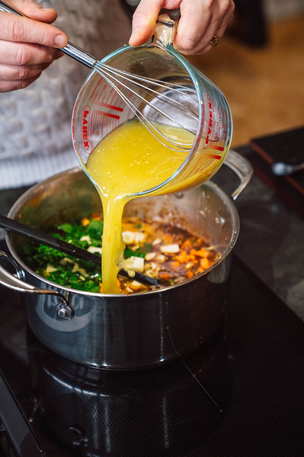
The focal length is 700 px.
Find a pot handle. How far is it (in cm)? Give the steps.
Position in the image: (240, 170)
Edges: (234, 150), (242, 191)
Size in the image = √((242 − 234)² + (191 − 150)²) = 42 px
Actual size ≈ 4.7 cm
Depth = focal length × actual size / size in the image = 700 × 4.7 / 42 = 78.3 cm
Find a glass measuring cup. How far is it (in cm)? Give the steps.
Position in the image: (165, 69)
Edges: (91, 72), (229, 146)
Size in the image = √((229 − 91)² + (146 − 72)²) = 157 px
Actual size ≈ 15.7 cm
Depth = focal length × actual size / size in the image = 700 × 15.7 / 157 = 70.0 cm
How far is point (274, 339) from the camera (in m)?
0.74
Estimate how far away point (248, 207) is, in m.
0.92
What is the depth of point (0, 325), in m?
0.76
